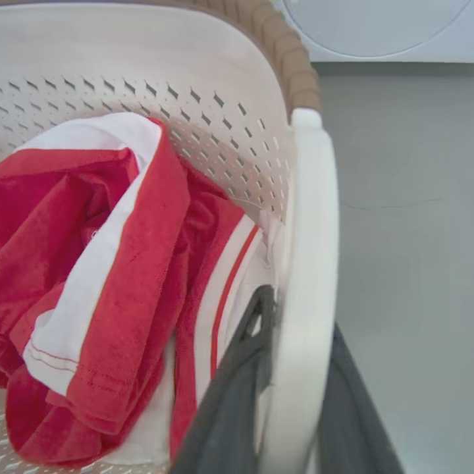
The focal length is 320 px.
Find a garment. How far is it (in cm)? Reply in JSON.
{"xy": [95, 261], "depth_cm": 14.3}
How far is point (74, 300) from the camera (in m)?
0.143
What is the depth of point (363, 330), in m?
0.206
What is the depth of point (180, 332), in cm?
16.1
